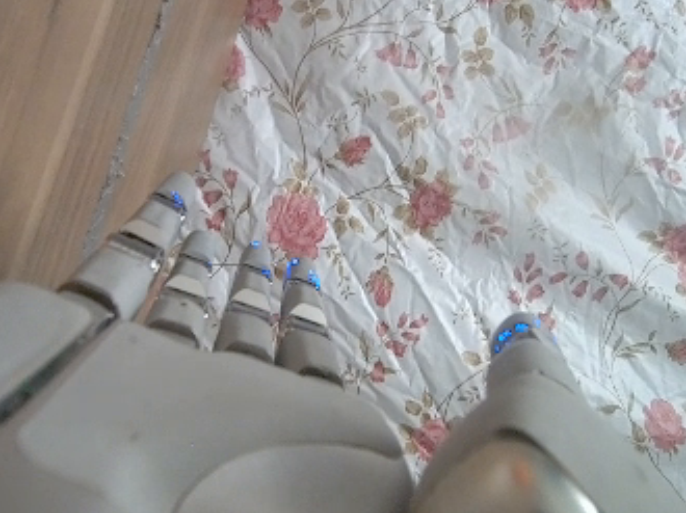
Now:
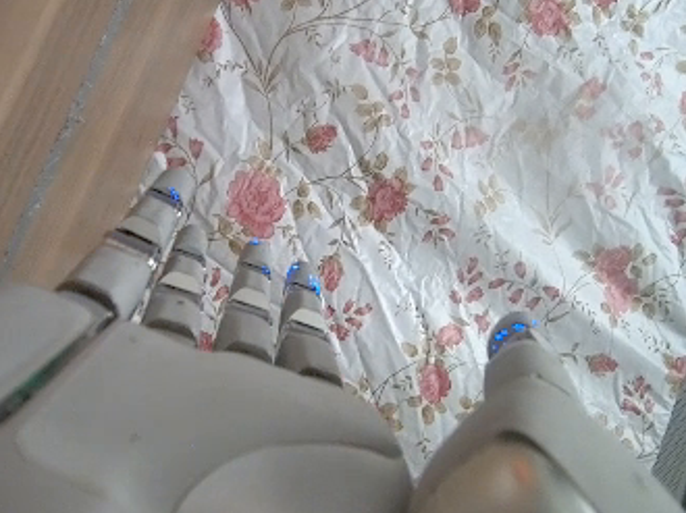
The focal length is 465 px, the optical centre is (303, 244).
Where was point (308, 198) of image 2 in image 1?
[349, 213]
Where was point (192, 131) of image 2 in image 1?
[225, 162]
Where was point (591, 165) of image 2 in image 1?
[648, 139]
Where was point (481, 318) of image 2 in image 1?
[545, 317]
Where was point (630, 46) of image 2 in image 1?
[677, 7]
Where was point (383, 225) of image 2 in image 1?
[429, 231]
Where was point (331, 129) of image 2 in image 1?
[365, 140]
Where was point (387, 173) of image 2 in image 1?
[428, 177]
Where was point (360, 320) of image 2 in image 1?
[417, 334]
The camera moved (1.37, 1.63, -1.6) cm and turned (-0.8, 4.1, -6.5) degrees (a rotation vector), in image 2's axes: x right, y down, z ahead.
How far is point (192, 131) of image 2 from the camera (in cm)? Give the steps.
Same point in image 1: (225, 162)
Lens distortion: small, but non-square pixels can throw off triangulation
Estimated depth: about 58.0 cm
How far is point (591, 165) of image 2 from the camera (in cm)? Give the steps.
Same point in image 1: (648, 139)
Lens distortion: small, but non-square pixels can throw off triangulation
Estimated depth: about 65.1 cm
